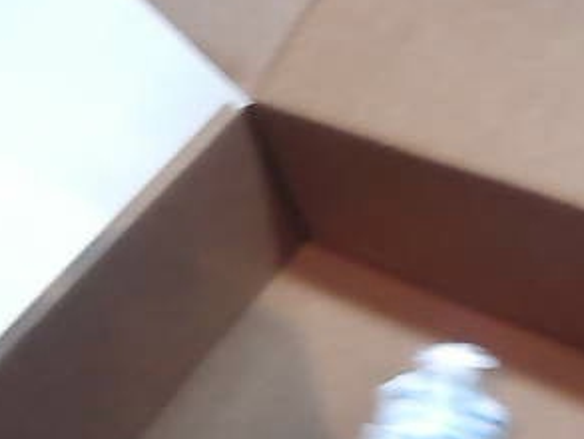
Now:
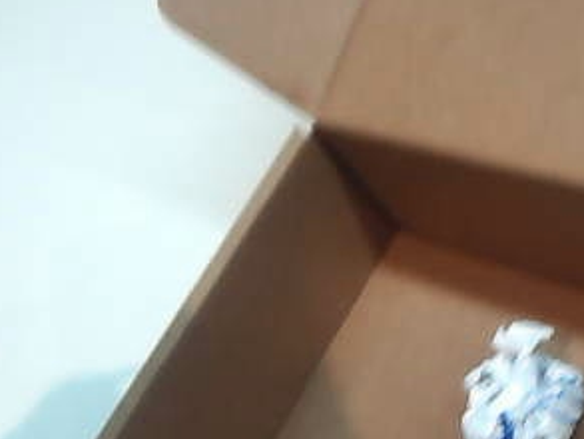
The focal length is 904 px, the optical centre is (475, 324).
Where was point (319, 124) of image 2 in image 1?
[256, 99]
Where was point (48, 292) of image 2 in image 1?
out of view
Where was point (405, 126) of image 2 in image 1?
[345, 115]
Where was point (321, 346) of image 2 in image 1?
[204, 347]
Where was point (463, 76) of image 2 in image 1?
[413, 76]
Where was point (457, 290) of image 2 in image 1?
[364, 307]
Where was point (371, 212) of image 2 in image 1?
[283, 213]
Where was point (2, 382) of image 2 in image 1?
out of view
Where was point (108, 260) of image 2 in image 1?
out of view
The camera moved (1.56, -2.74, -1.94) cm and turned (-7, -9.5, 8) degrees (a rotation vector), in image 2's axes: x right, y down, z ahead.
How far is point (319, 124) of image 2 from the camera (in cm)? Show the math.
In image 1: (256, 99)
Lens distortion: small
Corrected for the turn = (256, 99) rotated by (7, 9.5, -8) degrees = (368, 9)
Shift in y = 9 - 124 = -115 px
Pixels from centre = 9 - 324 = -315 px
Depth = (focal length * move down - pixels from centre * move ahead) / shift = (904 * (-2.74) - (-315) * (-1.94)) / (-115) = (-2476.96 - 611.1) / (-115) = -3088.06 / (-115) = 26.9 cm
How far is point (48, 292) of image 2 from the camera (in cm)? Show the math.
In image 1: out of view, so can't triangulate
Estimated depth ≈ 38.8 cm
